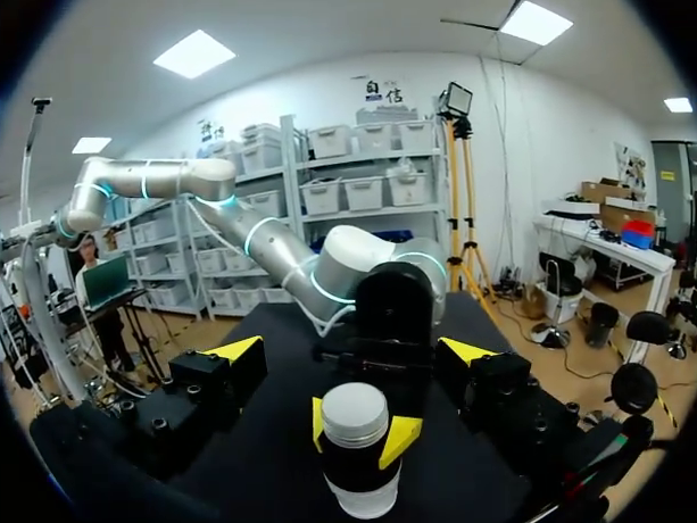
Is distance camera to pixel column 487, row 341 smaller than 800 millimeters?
Yep
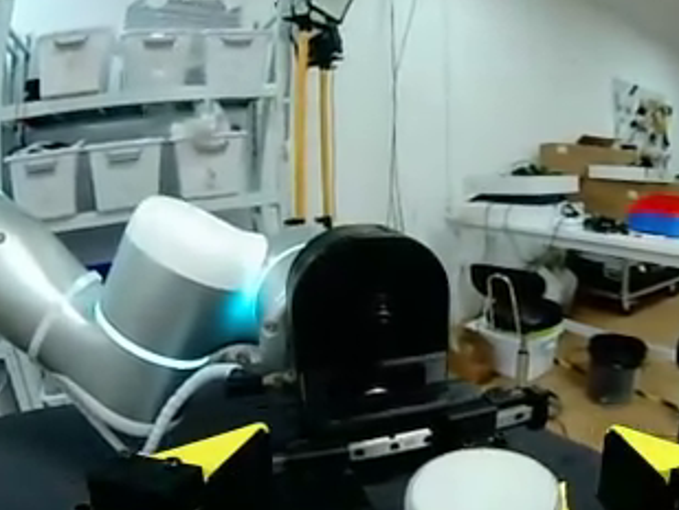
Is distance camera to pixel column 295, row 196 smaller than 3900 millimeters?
Yep
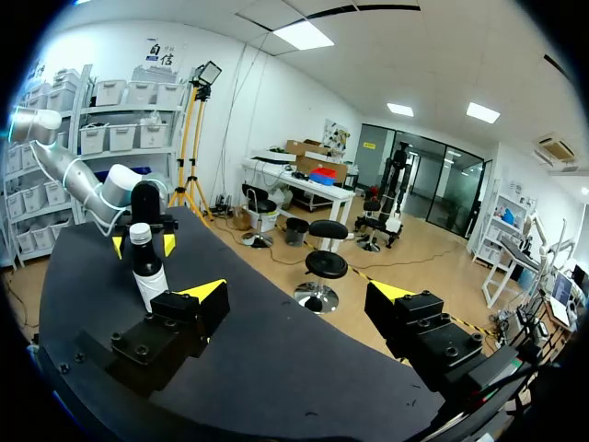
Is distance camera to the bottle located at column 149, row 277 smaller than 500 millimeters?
Yep
